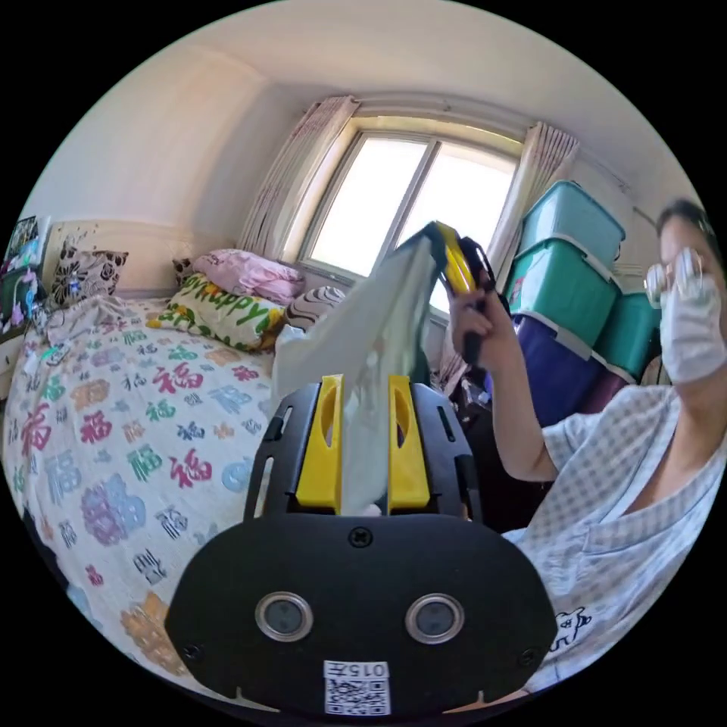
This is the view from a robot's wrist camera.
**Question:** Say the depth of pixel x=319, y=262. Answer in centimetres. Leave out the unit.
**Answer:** 169.3

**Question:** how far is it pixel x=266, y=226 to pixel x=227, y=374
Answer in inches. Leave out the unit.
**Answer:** 57.9

